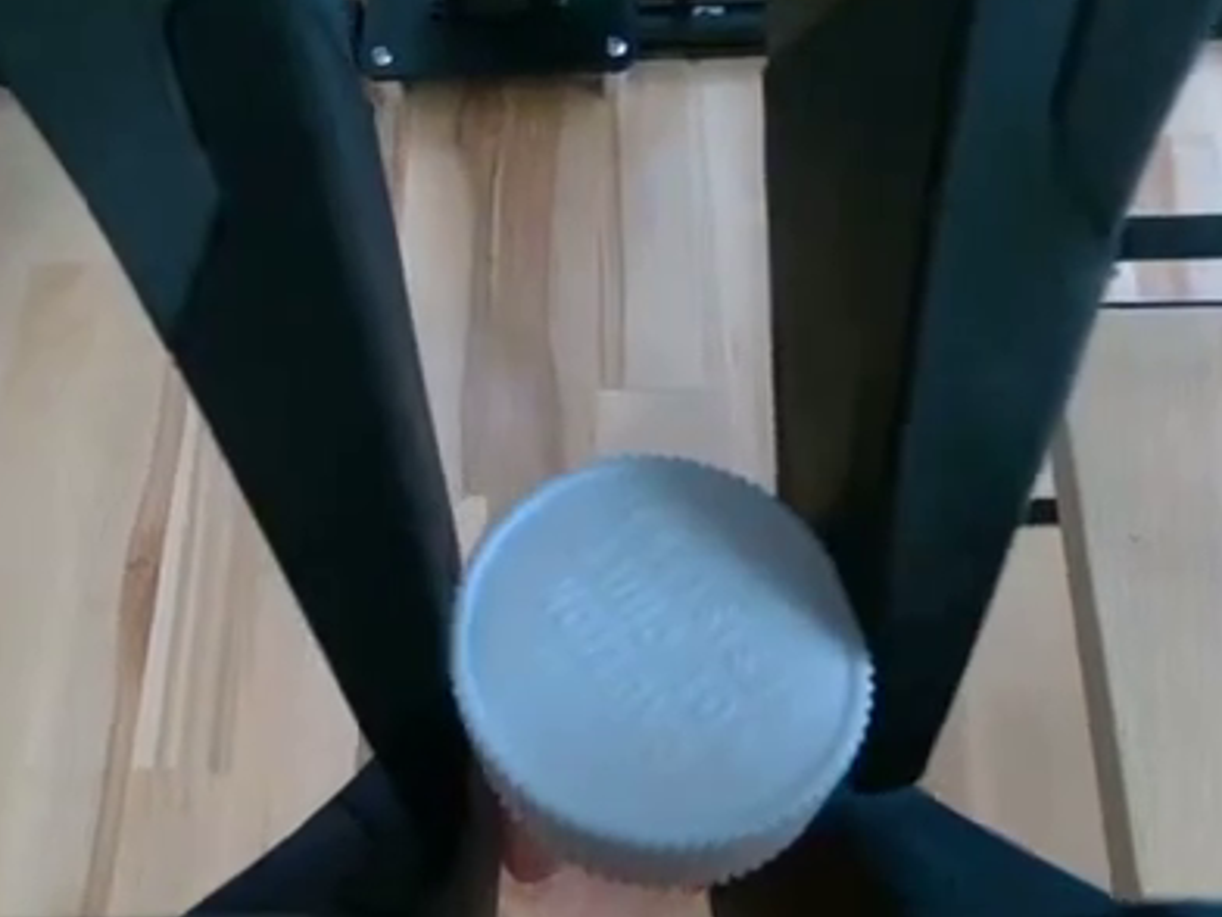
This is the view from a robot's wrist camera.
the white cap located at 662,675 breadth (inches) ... 1.0
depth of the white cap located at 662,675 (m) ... 0.064
